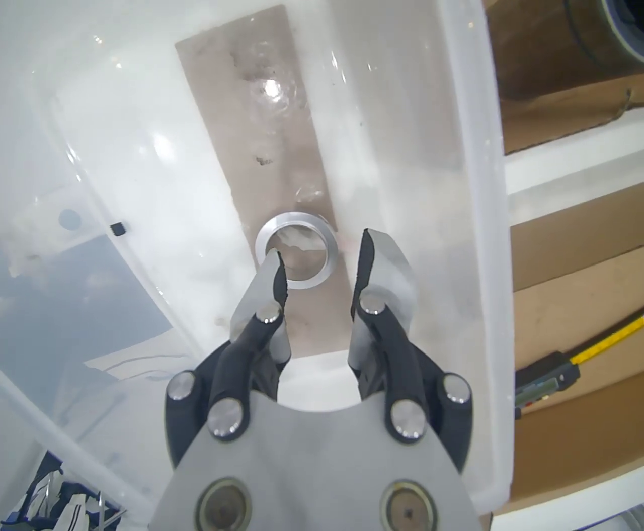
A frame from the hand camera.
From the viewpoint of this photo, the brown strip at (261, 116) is 12.8 centimetres away.
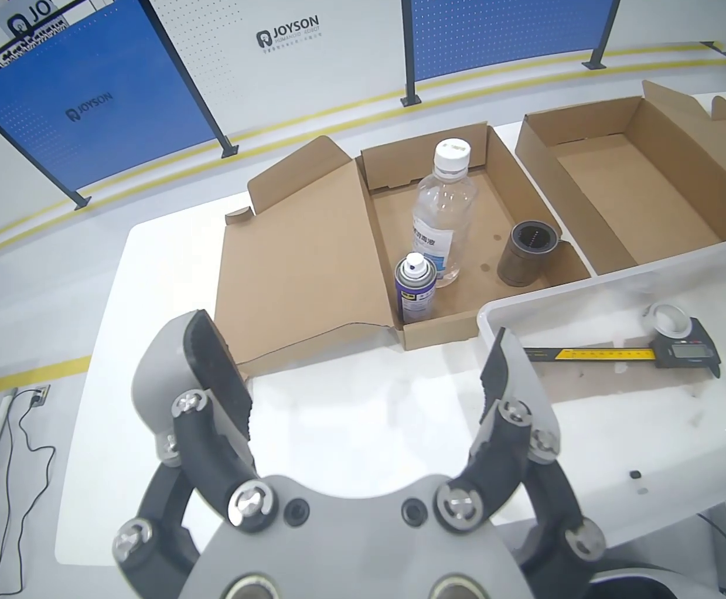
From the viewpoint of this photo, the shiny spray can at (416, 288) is 29.1 centimetres away.
